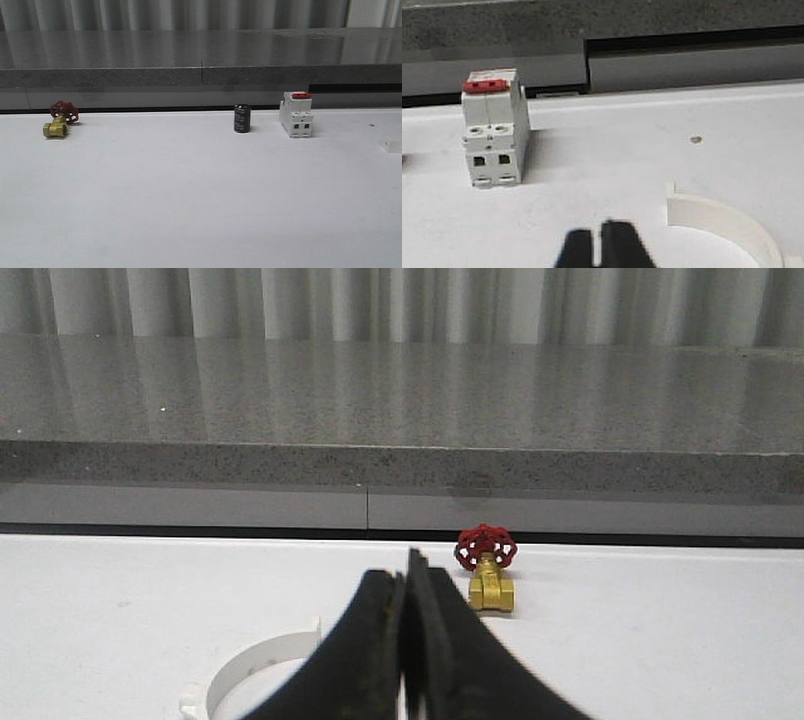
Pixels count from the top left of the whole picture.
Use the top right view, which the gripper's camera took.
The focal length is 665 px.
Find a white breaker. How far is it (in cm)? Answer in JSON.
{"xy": [493, 129], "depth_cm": 46.4}
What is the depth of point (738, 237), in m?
0.396
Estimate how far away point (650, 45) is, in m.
0.595
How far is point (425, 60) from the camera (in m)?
0.583
